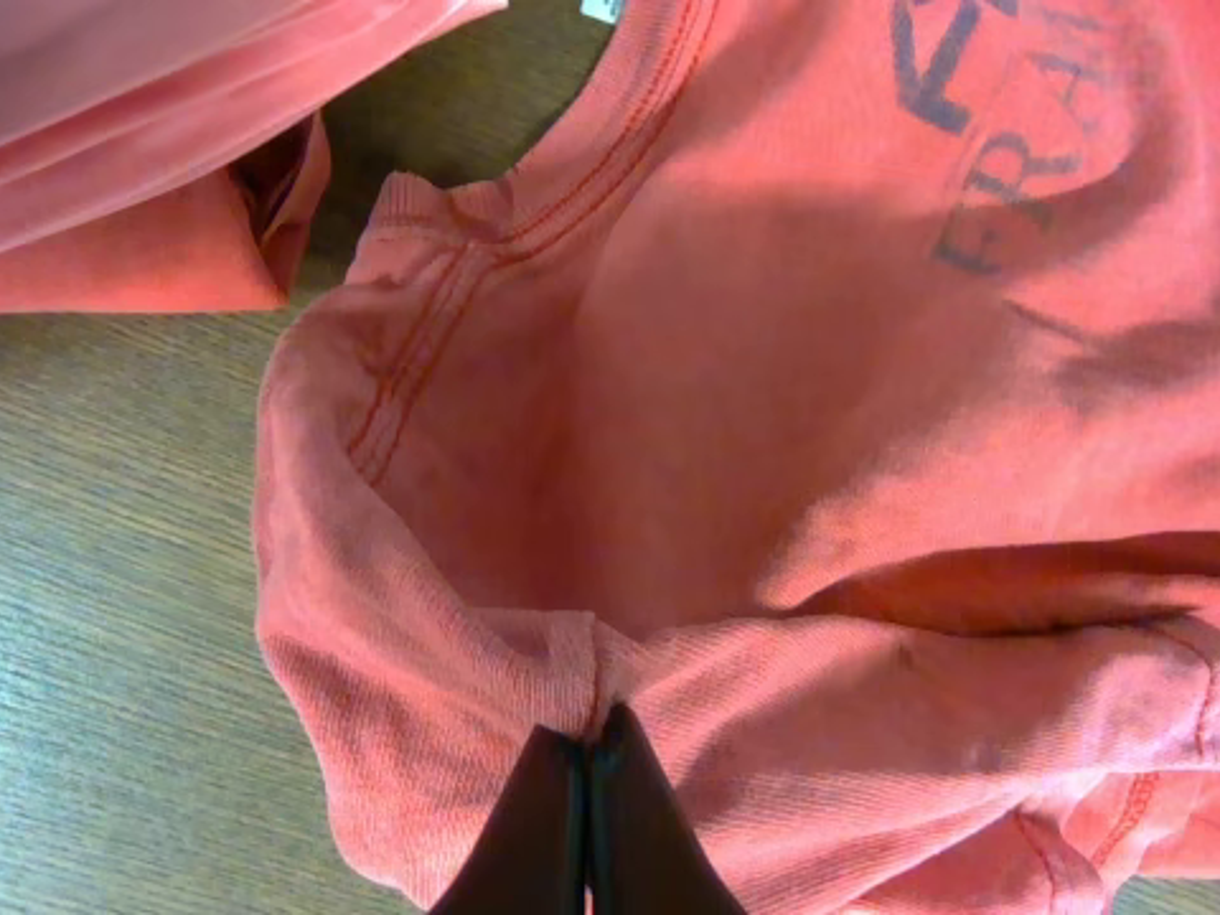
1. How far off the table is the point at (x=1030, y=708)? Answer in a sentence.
It's 3.0 cm up.
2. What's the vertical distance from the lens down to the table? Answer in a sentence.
It's 20.9 cm up.
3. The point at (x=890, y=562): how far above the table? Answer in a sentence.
It's 1.8 cm up.
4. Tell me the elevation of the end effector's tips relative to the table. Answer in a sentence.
The drop is 11.5 cm.
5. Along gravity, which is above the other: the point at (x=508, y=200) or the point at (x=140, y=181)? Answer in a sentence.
The point at (x=140, y=181) is higher.
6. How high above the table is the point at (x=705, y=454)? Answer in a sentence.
Its height is 1.8 cm.
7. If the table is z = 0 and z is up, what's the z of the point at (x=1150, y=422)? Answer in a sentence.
Its height is 2.1 cm.
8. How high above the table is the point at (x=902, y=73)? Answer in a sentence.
It's 1.9 cm up.
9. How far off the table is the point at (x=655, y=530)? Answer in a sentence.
Its height is 1.9 cm.
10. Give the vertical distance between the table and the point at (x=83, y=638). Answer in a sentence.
It's 0.0 cm up.
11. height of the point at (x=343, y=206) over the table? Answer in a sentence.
It's 0.0 cm up.
